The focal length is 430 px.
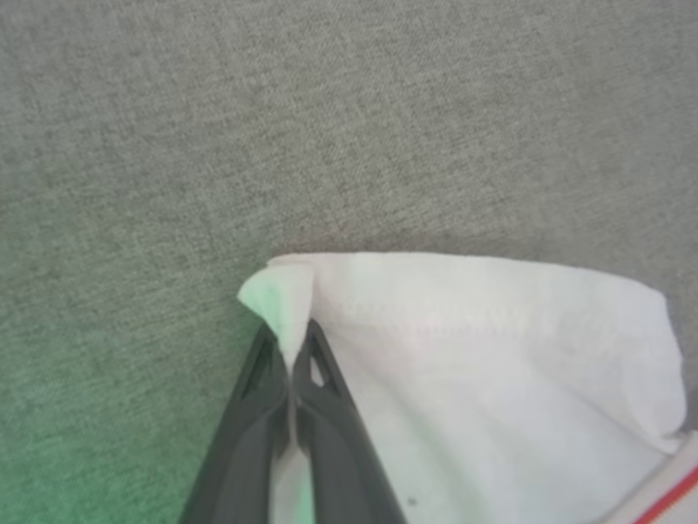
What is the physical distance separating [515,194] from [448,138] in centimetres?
2.2

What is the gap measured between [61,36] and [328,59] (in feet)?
0.165

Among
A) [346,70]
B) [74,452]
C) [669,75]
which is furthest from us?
[669,75]

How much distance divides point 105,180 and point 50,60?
23mm

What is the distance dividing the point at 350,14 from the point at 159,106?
0.046m

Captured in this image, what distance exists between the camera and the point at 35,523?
62mm

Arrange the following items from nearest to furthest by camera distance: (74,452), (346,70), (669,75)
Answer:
(74,452)
(346,70)
(669,75)

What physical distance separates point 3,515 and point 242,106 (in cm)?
8.4

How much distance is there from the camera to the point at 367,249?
9.1 centimetres

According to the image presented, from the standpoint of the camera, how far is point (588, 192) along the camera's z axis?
0.118 metres

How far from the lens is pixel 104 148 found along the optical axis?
2.82 inches

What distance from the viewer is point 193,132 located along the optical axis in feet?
0.257

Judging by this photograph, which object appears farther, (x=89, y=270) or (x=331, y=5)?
(x=331, y=5)

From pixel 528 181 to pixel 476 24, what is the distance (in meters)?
0.040

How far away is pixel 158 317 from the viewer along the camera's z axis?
0.073m

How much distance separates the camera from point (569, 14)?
122mm

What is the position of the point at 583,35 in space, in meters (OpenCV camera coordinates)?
(0.063, -0.061, 0.123)

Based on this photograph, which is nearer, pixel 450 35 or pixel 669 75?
pixel 450 35

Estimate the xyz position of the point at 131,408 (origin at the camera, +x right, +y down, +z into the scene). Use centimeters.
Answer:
(-3.8, 2.6, 7.0)

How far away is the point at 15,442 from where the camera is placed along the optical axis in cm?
6.2

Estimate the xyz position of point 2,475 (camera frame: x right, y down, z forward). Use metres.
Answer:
(-0.057, 0.035, 0.061)

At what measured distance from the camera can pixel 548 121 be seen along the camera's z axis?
0.114 metres
